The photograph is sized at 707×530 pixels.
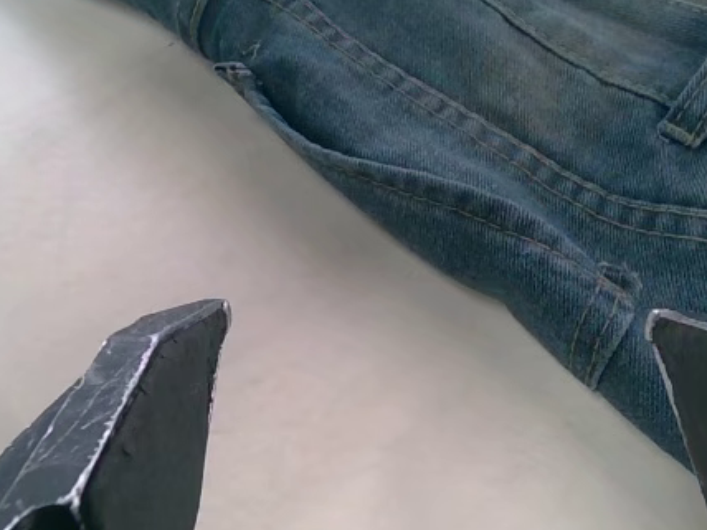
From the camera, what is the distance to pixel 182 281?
0.646 ft

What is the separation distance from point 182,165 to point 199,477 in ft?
0.481

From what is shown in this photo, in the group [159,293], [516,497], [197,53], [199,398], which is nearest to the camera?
[199,398]

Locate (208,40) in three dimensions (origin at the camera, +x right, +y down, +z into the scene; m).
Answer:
(-0.048, -0.076, 0.221)

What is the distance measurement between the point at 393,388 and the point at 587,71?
4.49 inches

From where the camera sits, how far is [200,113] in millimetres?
230

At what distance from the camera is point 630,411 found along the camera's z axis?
15.8 centimetres

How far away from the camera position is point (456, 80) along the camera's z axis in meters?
0.204

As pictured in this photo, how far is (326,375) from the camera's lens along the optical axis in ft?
0.583

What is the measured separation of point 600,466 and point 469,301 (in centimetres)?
5.5

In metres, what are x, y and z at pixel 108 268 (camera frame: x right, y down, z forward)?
(-0.074, 0.001, 0.202)

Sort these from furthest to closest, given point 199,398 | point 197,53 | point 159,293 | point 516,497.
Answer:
point 197,53 > point 159,293 > point 516,497 > point 199,398

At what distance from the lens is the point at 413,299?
187mm

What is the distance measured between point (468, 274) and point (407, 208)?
0.082ft

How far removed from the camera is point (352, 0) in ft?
0.726

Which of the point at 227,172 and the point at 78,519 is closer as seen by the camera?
the point at 78,519

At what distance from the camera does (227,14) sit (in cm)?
22.1

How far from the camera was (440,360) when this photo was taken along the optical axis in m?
0.177

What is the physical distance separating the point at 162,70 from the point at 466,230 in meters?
0.137

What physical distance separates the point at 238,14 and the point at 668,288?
0.528 feet

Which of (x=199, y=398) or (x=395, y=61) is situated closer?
(x=199, y=398)

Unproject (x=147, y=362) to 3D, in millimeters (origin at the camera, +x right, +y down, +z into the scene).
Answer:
(-23, 11, 76)

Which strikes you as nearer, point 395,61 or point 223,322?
point 223,322
